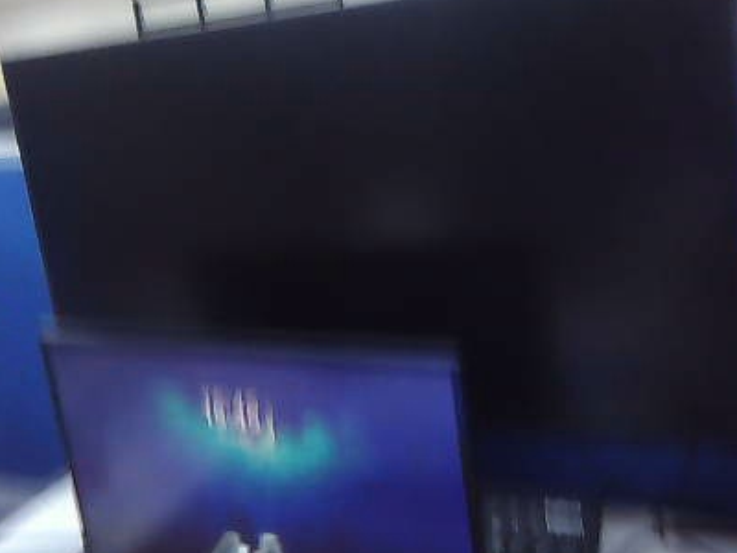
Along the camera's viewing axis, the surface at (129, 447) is 661 mm out.
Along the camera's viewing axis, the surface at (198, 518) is 654 mm out.
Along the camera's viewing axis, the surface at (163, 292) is 758 mm out.
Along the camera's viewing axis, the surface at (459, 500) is 543 mm out.
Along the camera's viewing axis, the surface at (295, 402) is 575 mm out.
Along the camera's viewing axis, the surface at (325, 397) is 562 mm out.
